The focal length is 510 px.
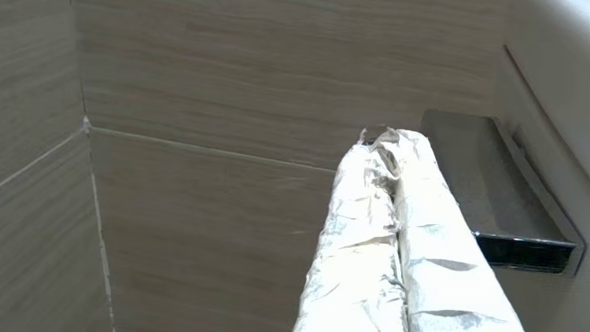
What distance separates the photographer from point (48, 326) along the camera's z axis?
53.2 centimetres

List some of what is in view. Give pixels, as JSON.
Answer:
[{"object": "chrome flush lever", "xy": [510, 213]}]

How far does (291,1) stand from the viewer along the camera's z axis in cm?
43.3

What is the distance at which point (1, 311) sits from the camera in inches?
18.50

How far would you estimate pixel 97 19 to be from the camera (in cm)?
47.8

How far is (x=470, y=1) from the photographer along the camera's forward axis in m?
0.401

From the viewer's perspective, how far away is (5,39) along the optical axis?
436mm

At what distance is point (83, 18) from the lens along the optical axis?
0.479 meters

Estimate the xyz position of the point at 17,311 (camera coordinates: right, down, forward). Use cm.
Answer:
(-25.2, 13.3, 48.7)

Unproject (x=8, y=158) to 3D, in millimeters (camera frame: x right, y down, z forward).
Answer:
(-242, -6, 456)

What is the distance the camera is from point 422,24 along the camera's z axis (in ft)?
1.366
